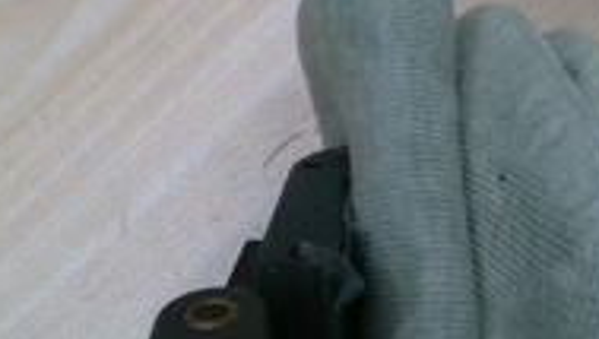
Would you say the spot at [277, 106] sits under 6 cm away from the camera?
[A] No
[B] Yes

[A]

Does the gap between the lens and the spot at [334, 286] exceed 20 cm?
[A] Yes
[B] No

[B]

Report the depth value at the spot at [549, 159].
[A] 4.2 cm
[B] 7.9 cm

[B]

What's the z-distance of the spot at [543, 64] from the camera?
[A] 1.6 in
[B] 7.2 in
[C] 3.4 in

[C]

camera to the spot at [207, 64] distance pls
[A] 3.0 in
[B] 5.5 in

[B]

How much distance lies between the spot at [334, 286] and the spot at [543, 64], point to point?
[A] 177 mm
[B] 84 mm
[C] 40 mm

[C]

